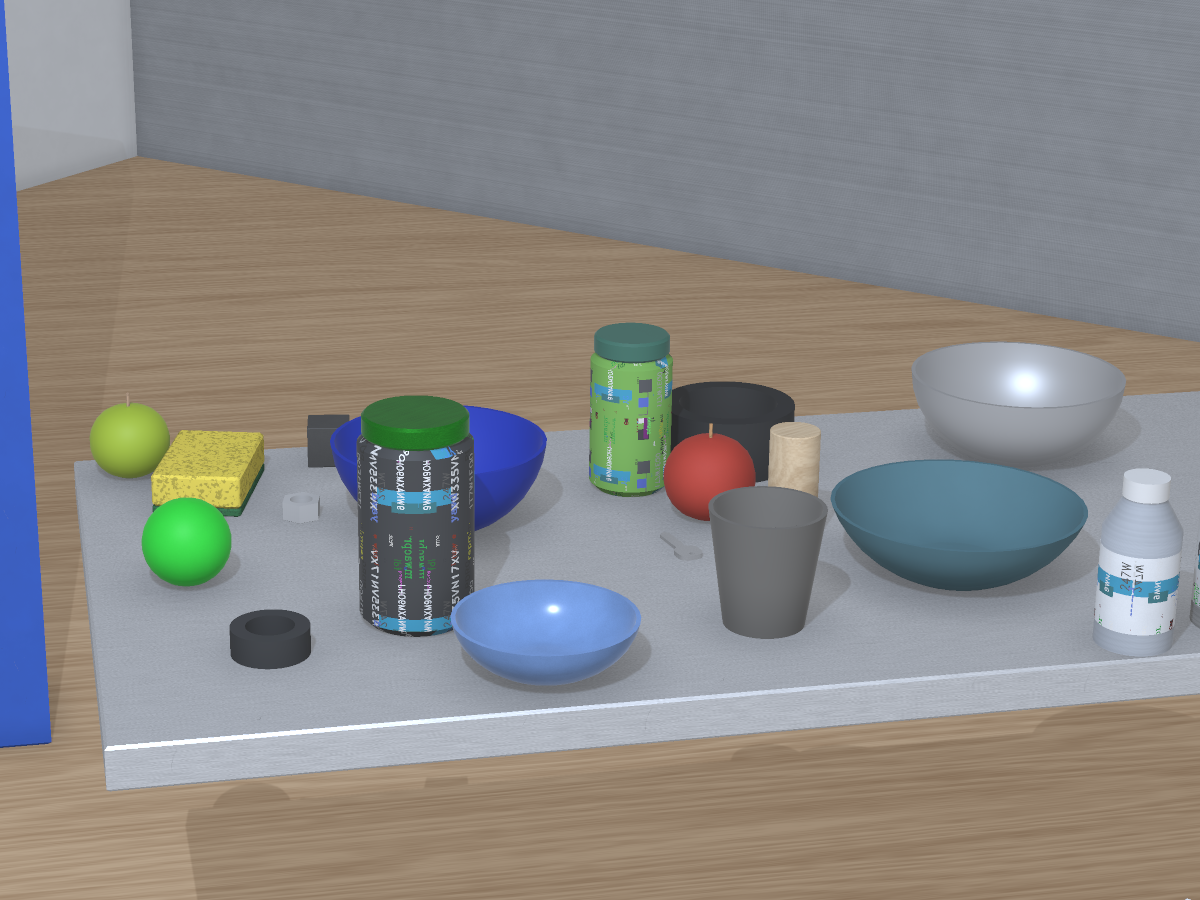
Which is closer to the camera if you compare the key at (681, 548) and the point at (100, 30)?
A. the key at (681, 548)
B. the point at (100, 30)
A.
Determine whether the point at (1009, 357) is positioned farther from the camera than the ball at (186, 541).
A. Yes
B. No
A.
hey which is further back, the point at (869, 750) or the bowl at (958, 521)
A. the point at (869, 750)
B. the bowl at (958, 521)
A.
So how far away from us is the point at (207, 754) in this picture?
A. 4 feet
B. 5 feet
B.
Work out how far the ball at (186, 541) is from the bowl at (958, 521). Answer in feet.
2 feet
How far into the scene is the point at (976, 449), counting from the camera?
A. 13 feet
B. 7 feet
B.
